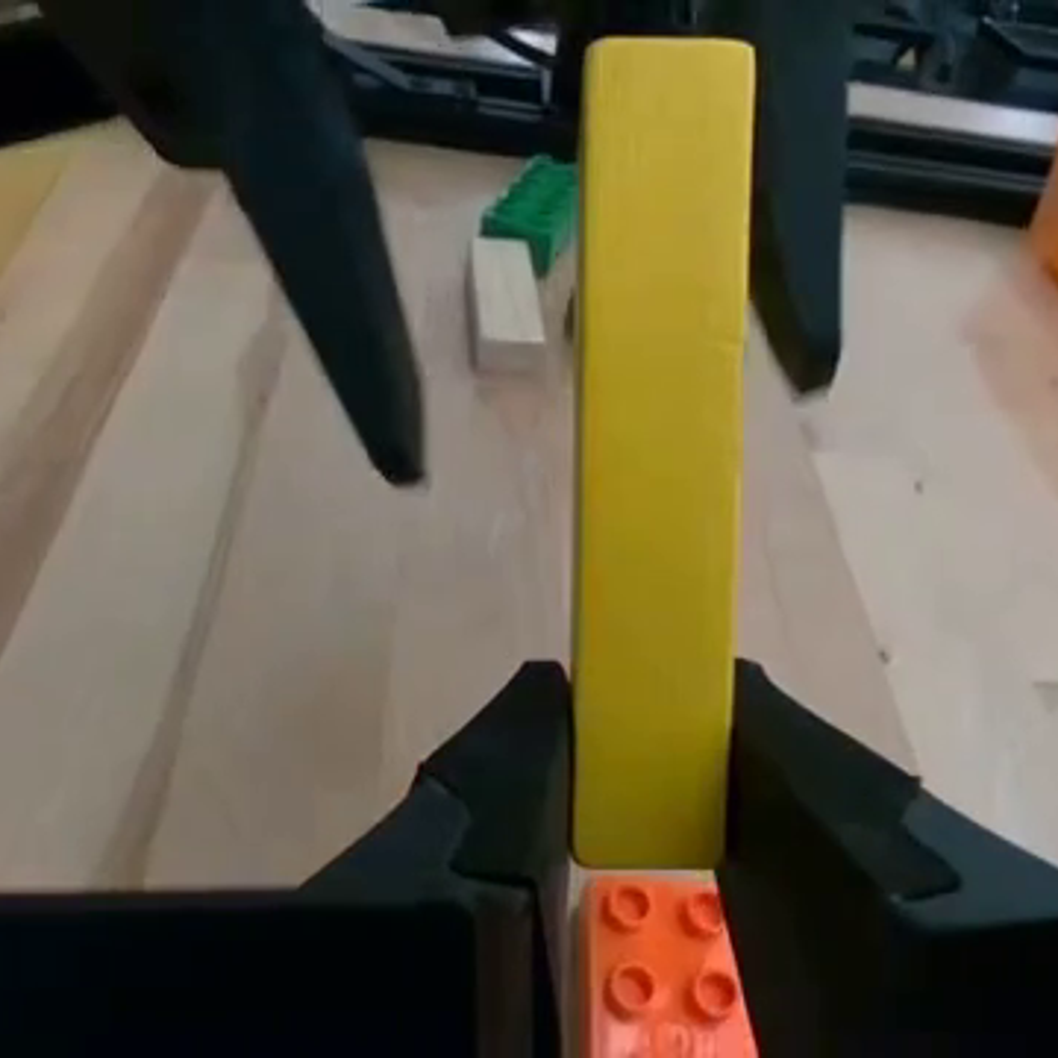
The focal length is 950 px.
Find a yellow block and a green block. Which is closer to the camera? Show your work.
Yellow block: pixel (668, 86), depth ≈ 8.2 cm
Green block: pixel (533, 216), depth ≈ 39.3 cm
Depths: 8.2 < 39.3
Answer: yellow block
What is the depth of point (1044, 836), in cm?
24.2
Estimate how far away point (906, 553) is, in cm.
31.1
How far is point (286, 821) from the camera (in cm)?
21.4
